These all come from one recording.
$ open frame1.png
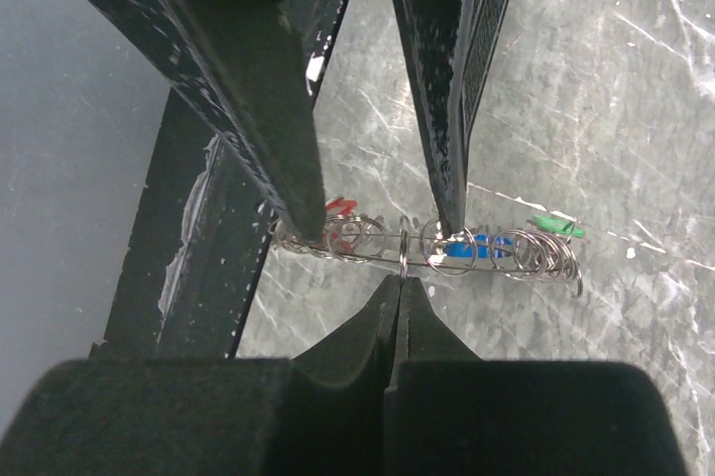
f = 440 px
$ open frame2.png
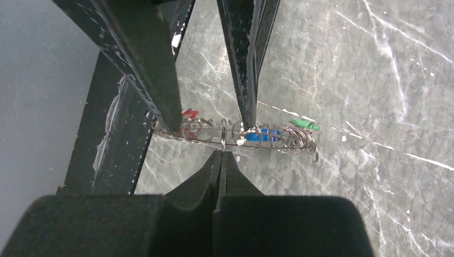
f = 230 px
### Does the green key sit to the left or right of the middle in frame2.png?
Right.

